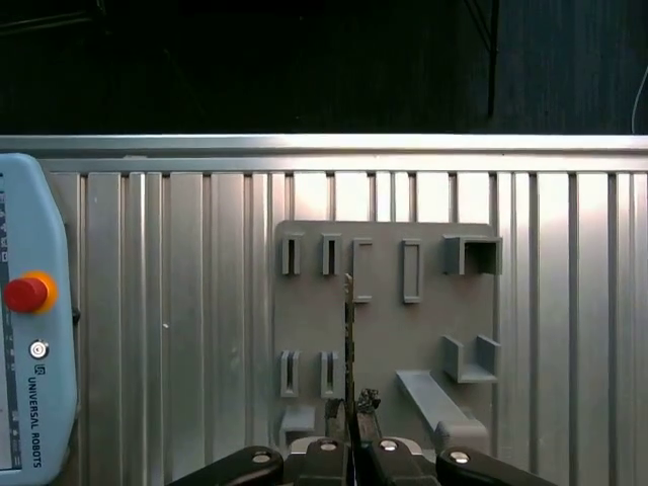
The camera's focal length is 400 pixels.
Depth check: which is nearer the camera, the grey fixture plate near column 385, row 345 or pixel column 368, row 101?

The grey fixture plate near column 385, row 345.

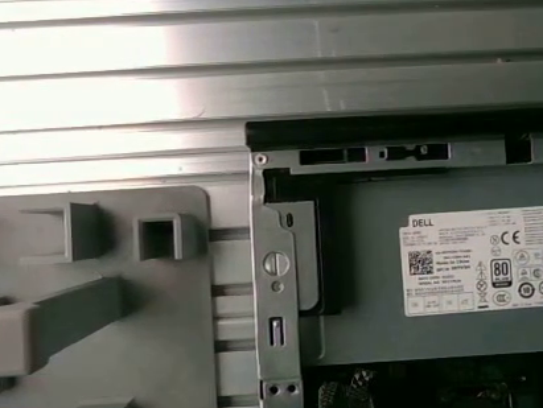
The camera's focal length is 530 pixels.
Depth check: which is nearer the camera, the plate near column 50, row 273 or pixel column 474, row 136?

Pixel column 474, row 136.

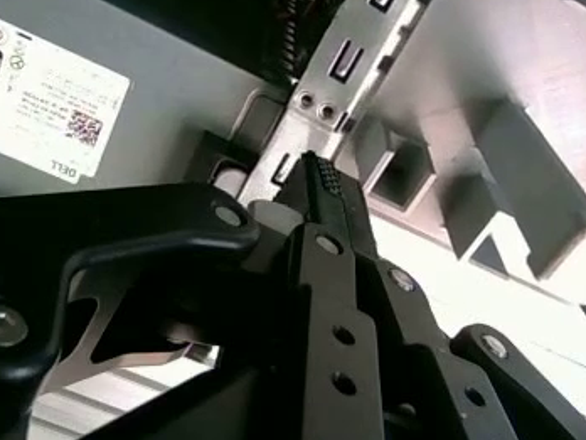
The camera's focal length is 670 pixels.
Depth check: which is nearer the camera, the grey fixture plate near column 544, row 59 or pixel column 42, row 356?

Pixel column 42, row 356.

